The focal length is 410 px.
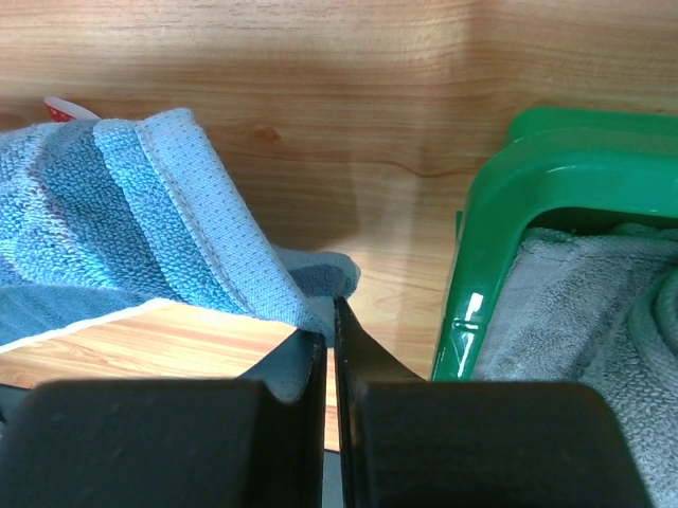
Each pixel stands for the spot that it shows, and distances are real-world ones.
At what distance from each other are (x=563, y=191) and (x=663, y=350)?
62mm

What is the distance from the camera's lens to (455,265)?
0.095 meters

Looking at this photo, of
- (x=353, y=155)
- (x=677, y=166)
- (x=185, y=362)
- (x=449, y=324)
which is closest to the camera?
(x=677, y=166)

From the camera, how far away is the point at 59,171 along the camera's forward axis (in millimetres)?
119

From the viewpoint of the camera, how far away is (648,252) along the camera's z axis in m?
0.122

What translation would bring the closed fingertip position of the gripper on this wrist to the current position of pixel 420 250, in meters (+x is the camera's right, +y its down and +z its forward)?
(0.037, -0.021, 0.023)

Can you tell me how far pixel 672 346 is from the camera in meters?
0.103

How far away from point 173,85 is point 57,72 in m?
0.048

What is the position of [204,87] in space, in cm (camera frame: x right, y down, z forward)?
(-4.6, -5.9, 14.5)

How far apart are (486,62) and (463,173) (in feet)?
0.123

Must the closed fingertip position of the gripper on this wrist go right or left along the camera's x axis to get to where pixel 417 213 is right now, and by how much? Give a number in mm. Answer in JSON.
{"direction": "right", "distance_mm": 34}

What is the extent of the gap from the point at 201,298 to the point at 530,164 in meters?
0.091

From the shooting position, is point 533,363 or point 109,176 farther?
point 533,363

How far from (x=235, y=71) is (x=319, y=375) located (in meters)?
0.109

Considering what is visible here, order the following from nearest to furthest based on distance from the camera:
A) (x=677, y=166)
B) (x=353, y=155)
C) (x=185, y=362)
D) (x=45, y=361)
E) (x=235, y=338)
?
(x=677, y=166)
(x=353, y=155)
(x=235, y=338)
(x=185, y=362)
(x=45, y=361)

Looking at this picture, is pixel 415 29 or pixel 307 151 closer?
pixel 415 29

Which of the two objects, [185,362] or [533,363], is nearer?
[533,363]

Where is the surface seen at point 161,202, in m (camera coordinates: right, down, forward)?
(-0.049, -0.014, 0.115)

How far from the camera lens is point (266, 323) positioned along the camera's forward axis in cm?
23.0

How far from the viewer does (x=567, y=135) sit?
2.92 inches

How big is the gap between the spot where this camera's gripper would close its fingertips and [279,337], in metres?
0.096

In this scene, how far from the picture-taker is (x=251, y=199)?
0.571ft

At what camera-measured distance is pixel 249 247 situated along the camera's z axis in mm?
114

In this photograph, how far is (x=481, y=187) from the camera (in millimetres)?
82

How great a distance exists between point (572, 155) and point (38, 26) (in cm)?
17.5

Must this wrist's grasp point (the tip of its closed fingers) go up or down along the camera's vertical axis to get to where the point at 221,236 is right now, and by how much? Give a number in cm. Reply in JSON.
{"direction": "up", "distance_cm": 2.5}

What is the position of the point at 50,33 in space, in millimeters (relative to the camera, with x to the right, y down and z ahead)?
(-101, -78, 144)
